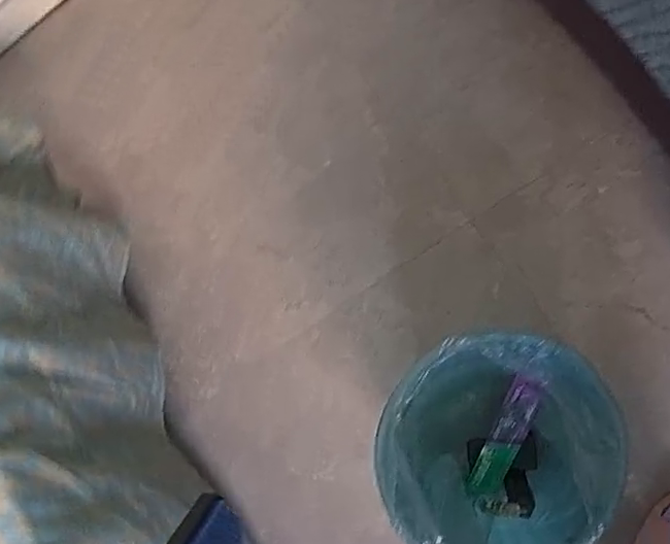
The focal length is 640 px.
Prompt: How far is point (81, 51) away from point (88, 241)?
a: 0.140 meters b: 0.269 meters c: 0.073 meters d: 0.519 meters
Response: d

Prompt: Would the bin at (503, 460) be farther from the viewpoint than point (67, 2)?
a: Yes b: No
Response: b

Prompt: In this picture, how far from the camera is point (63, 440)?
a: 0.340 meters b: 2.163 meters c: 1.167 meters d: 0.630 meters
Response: d

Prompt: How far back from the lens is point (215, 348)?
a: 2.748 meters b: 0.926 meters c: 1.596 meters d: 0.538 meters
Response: b

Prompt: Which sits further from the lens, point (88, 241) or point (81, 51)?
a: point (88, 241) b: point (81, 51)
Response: b

